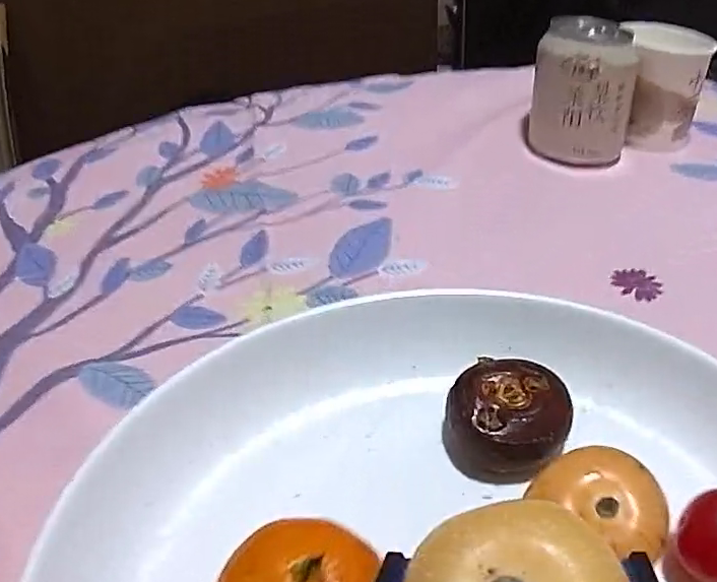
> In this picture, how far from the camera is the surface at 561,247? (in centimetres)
Around 31.1 cm.
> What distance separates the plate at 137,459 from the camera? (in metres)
Around 0.184 m.
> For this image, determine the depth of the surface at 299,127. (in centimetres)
Around 44.1 cm.
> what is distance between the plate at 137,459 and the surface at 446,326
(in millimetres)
Around 116 mm.
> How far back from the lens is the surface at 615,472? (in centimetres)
Around 15.3 cm.
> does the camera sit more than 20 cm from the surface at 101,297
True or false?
True.
